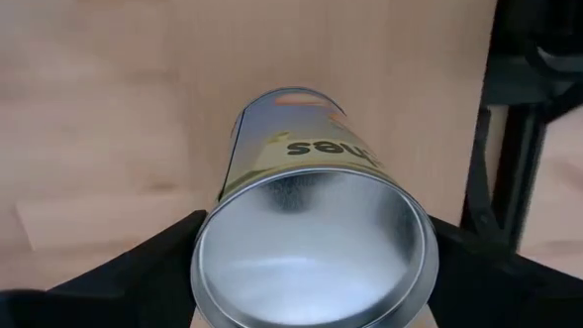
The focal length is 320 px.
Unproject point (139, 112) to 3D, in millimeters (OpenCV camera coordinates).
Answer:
(-116, -39, 239)

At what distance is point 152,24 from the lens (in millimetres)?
222

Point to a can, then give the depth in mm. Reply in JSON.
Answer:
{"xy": [308, 225], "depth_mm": 97}

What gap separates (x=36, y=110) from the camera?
0.754 ft

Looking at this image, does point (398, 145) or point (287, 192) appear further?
point (398, 145)

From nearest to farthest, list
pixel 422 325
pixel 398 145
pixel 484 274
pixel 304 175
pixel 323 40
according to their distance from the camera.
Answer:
pixel 484 274 → pixel 304 175 → pixel 323 40 → pixel 398 145 → pixel 422 325

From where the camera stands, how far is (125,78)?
0.23 m

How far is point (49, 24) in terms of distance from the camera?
21.4cm

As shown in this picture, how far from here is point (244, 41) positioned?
0.19m

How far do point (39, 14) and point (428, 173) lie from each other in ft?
0.95

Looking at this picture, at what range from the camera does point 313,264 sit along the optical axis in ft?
0.33

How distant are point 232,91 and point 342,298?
0.457 feet

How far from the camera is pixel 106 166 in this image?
24.9cm

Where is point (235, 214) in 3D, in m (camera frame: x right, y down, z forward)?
(-0.016, 0.014, 0.091)

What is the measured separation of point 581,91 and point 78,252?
41.6cm

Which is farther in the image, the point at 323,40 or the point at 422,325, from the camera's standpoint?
the point at 422,325

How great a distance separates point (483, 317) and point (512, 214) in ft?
0.88

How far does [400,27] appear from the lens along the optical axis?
0.648ft
